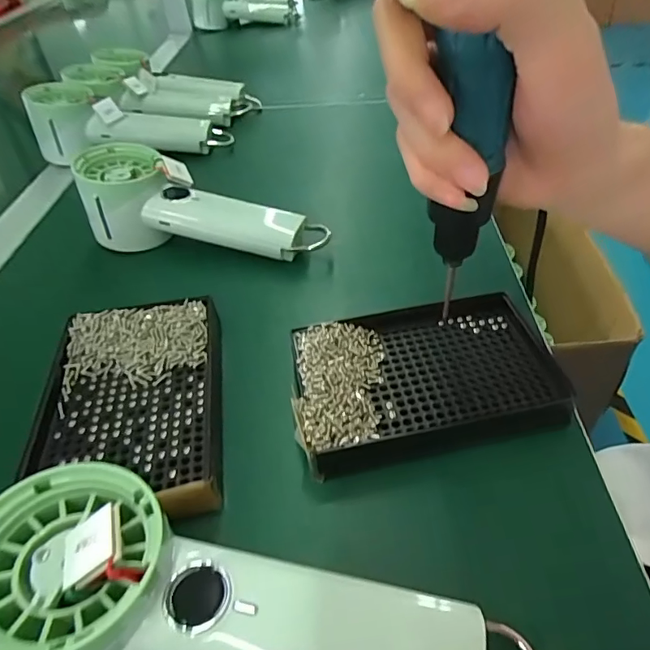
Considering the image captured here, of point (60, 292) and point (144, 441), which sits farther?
point (60, 292)

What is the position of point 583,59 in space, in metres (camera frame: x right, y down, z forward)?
(0.086, -0.088, 0.160)

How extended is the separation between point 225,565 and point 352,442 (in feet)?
0.261

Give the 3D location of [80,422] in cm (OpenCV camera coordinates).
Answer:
(-12.9, 5.2, 26.0)

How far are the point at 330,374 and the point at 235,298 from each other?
13.7 cm

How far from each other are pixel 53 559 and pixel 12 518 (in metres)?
0.021

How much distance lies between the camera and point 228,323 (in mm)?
357

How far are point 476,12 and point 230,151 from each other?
42.2 centimetres

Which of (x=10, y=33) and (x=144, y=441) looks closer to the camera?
(x=144, y=441)

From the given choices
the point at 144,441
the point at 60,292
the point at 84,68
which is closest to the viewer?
the point at 144,441

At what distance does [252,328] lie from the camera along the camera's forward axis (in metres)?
0.360

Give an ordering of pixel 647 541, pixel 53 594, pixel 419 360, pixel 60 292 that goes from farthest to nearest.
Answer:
pixel 60 292
pixel 647 541
pixel 419 360
pixel 53 594

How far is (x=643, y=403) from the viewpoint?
1.177 m

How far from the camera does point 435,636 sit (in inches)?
6.32

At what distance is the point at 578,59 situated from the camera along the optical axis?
0.523ft

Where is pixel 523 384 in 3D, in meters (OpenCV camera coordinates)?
(0.110, 0.033, 0.256)

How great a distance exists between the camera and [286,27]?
0.922 metres

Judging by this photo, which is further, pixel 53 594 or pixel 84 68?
pixel 84 68

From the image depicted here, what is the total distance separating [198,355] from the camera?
0.941 feet

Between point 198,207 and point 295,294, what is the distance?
9.9 centimetres

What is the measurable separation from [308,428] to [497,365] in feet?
0.375

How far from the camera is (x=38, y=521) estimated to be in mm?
176

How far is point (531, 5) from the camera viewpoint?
14.8 centimetres
